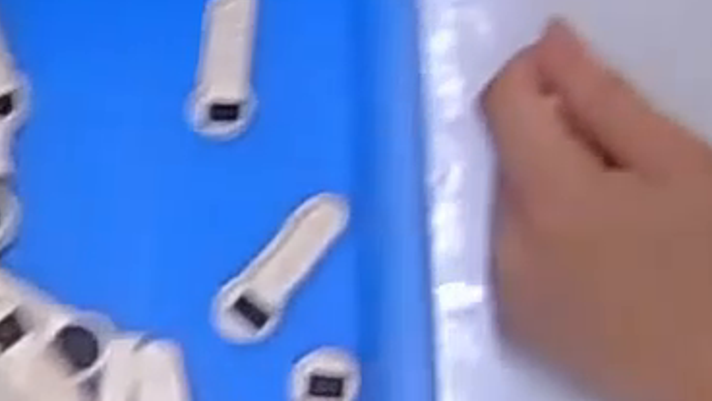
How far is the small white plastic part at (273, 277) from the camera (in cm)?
39.2
